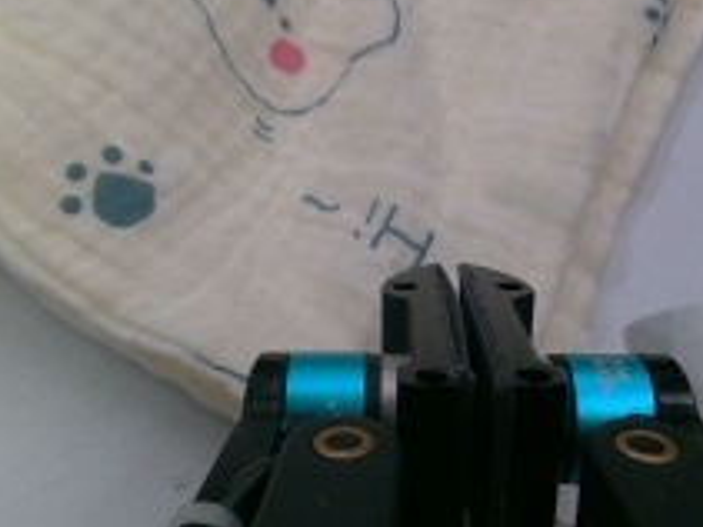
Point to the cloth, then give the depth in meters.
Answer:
[258,108], 0.148 meters

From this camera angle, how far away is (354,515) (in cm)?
6.0

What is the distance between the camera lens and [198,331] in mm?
107

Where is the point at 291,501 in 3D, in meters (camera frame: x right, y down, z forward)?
(-0.005, 0.021, 0.062)

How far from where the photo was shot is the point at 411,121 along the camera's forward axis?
152 millimetres

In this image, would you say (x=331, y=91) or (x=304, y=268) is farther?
(x=331, y=91)

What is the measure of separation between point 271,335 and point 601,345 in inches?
2.05

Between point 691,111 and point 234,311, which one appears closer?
point 234,311

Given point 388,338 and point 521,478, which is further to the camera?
point 388,338

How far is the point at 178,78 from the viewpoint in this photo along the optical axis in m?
0.140

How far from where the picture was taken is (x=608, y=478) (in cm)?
6.5

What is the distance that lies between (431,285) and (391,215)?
0.103ft

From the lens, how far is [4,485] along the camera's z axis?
116 millimetres

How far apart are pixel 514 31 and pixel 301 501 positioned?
141mm

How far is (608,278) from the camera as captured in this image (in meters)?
0.134

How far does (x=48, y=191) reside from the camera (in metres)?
0.114

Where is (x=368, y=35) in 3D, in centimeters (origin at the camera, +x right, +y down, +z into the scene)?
(0.4, -5.3, 16.9)
